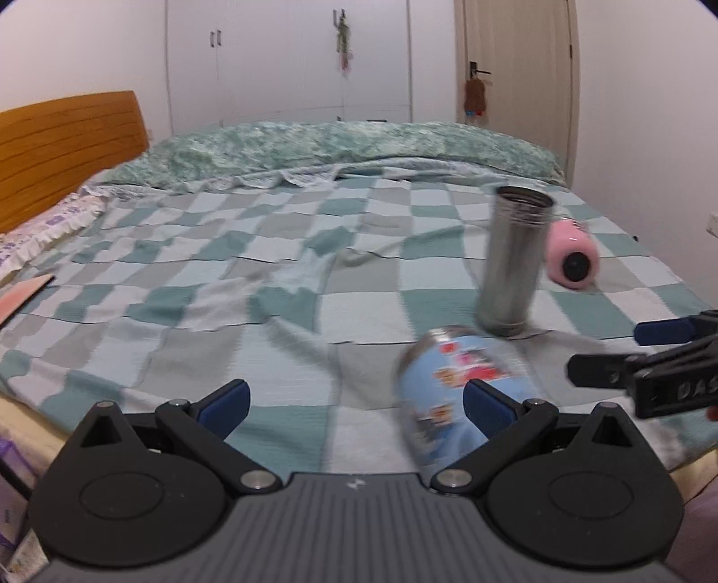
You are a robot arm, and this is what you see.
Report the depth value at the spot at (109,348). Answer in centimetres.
Approximately 31.5 cm.
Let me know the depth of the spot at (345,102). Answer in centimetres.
Approximately 188.4 cm.
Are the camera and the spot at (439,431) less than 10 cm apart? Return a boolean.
False
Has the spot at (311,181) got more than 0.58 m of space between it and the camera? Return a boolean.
True
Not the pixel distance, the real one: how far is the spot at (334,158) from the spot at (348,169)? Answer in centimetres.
Approximately 7.9 cm.
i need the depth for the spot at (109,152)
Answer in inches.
Approximately 51.3 in.
